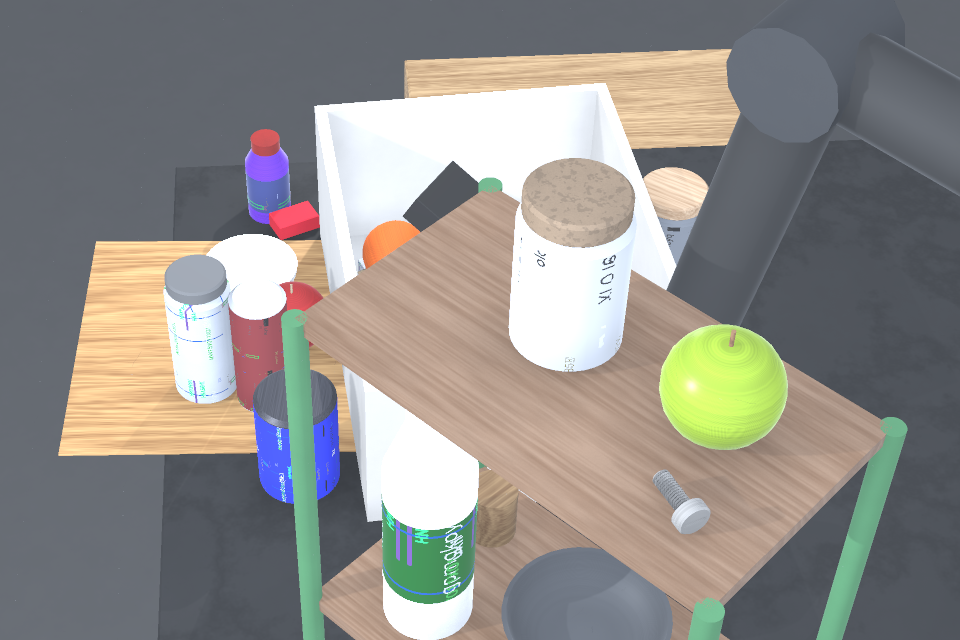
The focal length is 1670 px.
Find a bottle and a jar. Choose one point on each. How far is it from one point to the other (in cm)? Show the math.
Bottle: at (428, 532), depth ≈ 102.1 cm
Jar: at (572, 264), depth ≈ 85.7 cm
Offset across the image ≈ 17.7 cm
Depth offset = 102.1 − 85.7 = 16.4 cm
Straight-line distance = √(offset across the image² + depth offset²) = √(17.7² + 16.4²) = 24.1 cm
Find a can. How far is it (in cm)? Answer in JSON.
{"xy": [256, 334], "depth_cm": 152.2}
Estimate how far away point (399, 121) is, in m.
1.694
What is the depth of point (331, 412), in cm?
146.3
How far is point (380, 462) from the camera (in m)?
1.459
